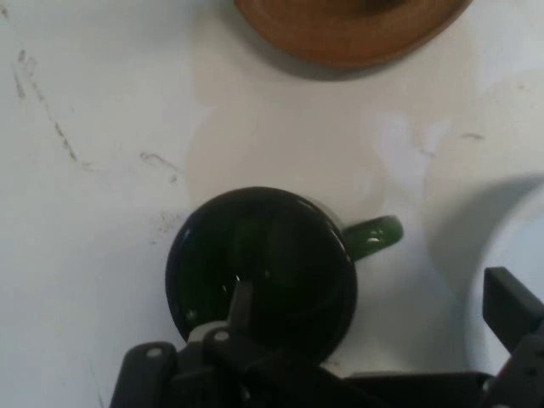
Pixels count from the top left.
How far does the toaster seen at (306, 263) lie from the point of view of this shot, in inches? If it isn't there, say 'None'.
None
distance from camera to the green mug seen at (261, 270), in inches? If it isn't there, say 'None'.
approx. 12.0 inches
Based on this photo, what's the distance between the surface at (450, 82) and the surface at (421, 357), in inches?
approx. 6.2 inches
